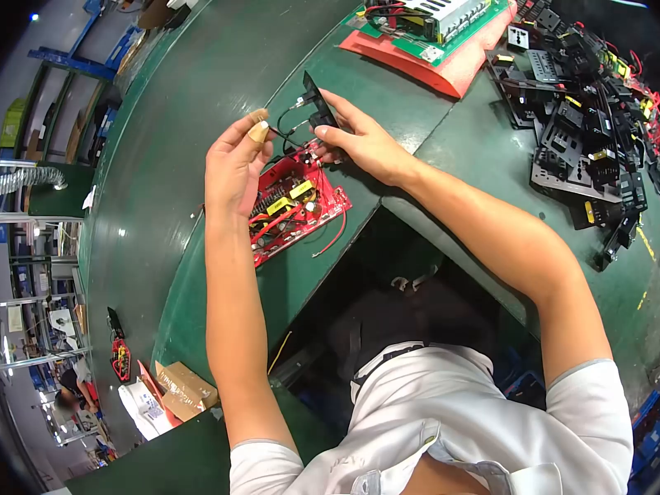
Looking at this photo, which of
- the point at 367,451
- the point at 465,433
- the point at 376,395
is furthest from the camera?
the point at 376,395

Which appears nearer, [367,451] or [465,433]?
[465,433]

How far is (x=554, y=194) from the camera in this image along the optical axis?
23.5 centimetres

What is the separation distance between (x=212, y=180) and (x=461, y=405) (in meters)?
0.38

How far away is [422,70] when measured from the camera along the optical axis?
0.30m

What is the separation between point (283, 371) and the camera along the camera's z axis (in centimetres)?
61.6

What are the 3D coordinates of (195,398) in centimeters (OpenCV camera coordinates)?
(-29.9, 32.5, 42.2)

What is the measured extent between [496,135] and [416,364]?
0.37m

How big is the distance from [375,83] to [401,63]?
0.198ft

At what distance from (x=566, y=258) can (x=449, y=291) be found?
31.3cm

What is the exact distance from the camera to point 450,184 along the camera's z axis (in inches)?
9.65

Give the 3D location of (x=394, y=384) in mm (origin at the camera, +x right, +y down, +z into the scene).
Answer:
(102, 223, 360)

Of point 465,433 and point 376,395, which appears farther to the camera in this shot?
point 376,395

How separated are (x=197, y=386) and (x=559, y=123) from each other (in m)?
0.80

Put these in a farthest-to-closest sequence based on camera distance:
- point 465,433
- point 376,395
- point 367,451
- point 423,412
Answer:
point 376,395 > point 423,412 > point 367,451 > point 465,433

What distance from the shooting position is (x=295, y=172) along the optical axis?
14.64 inches

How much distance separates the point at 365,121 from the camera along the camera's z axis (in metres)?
0.27

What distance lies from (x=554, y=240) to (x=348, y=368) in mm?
440

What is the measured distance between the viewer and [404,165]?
0.27 metres

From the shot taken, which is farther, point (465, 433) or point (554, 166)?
point (554, 166)

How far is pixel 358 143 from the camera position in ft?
0.87

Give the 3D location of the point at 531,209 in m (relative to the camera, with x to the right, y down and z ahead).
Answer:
(0.267, -0.053, 0.256)

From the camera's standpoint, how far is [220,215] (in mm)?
259
